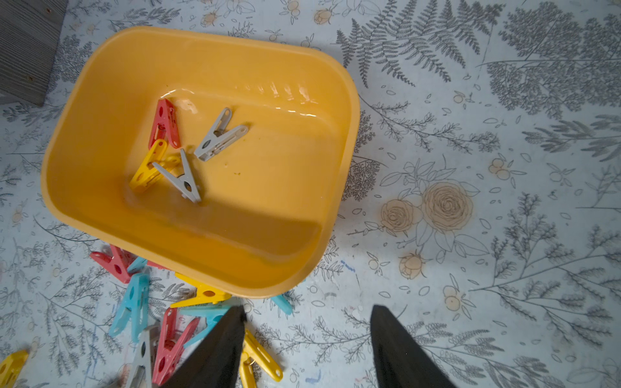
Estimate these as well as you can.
Suppose the image is mirrored across its vertical midline. Is the red clothespin near (165, 130) then left or right of centre? Right
If the red clothespin near (165, 130) must leave the photo by the nearest side, which way does it travel, right or left? Left
Suppose the lens faces south horizontally: is the teal clothespin near (134, 303) more to the west or east of the image centre? East
